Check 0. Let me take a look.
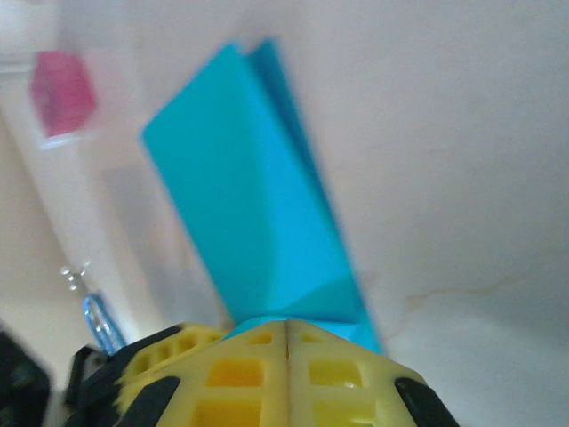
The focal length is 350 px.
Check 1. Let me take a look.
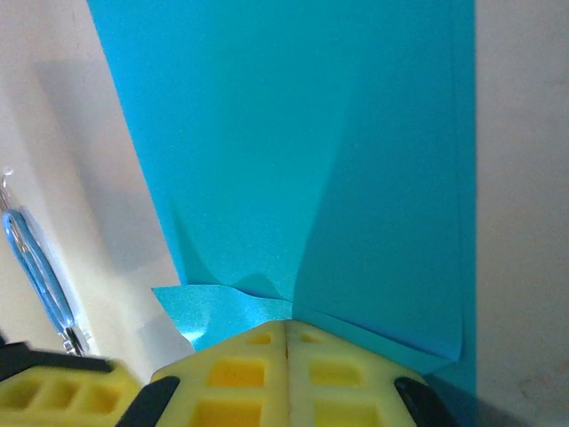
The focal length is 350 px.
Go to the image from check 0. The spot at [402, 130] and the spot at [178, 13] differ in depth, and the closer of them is the spot at [402, 130].
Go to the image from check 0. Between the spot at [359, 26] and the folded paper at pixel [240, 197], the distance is 3.1 inches.
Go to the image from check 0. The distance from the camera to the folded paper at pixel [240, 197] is 5.6 inches.
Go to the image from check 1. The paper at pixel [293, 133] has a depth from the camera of 2.7 inches.
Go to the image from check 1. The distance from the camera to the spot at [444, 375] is 2.5 inches.
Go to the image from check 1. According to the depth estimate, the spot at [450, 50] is 1.8 inches from the camera.
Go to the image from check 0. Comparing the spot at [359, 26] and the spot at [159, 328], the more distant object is the spot at [159, 328].
